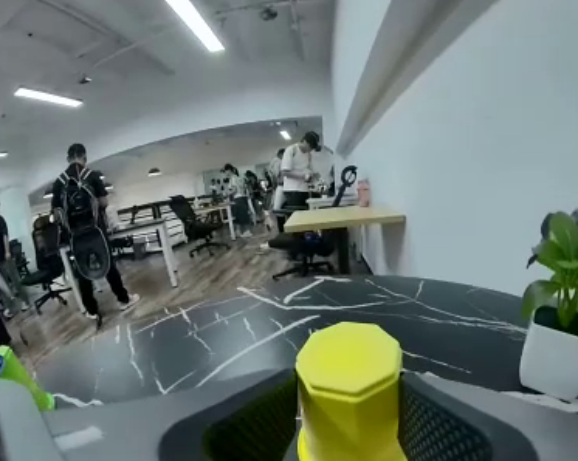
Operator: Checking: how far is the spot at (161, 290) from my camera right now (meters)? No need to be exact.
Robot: roughly 2.56 m
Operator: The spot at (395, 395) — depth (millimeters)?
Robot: roughly 74 mm
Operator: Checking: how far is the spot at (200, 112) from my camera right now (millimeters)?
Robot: roughly 4055 mm
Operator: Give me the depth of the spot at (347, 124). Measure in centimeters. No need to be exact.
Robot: roughly 212 cm
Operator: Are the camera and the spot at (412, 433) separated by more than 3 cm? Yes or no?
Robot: yes
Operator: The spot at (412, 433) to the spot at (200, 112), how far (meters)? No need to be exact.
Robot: roughly 4.84 m
